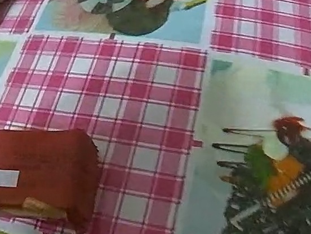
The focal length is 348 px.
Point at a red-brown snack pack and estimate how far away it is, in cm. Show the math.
Pixel: (32, 176)
Edge pixels: (23, 217), (30, 129)
Size in the image = √((30 − 23)² + (217 − 129)²) = 88 px
Actual size ≈ 4.2 cm
Depth = focal length × actual size ÷ size in the image = 348 × 4.2 ÷ 88 = 16.6 cm
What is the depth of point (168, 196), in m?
0.17
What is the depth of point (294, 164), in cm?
17.1
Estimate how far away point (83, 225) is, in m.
0.17
